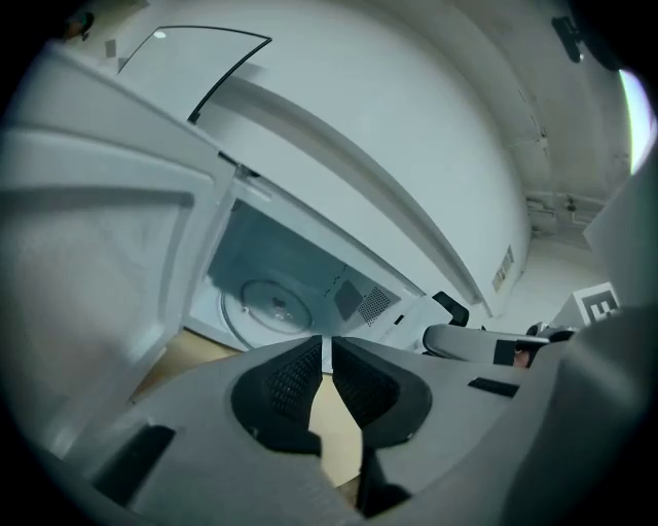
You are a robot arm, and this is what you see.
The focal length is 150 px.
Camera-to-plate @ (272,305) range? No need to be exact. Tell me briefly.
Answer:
The camera depth at the plate @ (272,305) is 13 inches.
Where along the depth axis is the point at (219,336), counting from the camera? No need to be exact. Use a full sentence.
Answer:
The point at (219,336) lies at roughly 7 inches from the camera.
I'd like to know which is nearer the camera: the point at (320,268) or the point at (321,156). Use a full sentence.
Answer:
Looking at the point at (320,268) and the point at (321,156), what sits nearer the lens is the point at (321,156).
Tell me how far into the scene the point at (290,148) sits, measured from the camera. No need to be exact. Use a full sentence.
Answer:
The camera's distance to the point at (290,148) comes out to 5 inches.
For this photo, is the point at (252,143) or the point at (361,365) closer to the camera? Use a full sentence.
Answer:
Of the point at (252,143) and the point at (361,365), the lower depth value goes to the point at (361,365).
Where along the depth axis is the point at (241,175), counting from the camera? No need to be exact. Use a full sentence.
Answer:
The camera sees the point at (241,175) at a depth of 5 inches.
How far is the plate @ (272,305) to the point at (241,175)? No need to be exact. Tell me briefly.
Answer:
Straight-line distance, the plate @ (272,305) to the point at (241,175): 11 inches.
